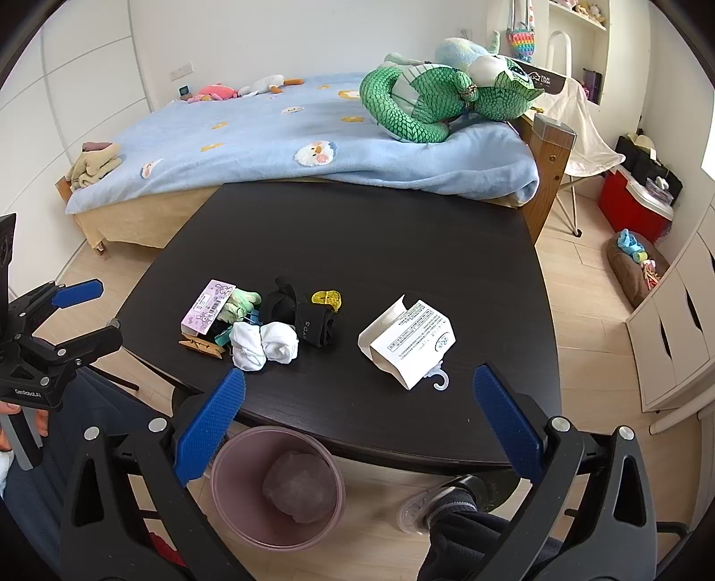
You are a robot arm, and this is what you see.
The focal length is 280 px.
Of the white carton at 409,342 and the bin at 277,487, the one with the larger depth is the bin.
In this image, the depth of the point at 500,232 is roughly 36.2 cm.
The point at 275,163 sits 48.2 cm from the camera.
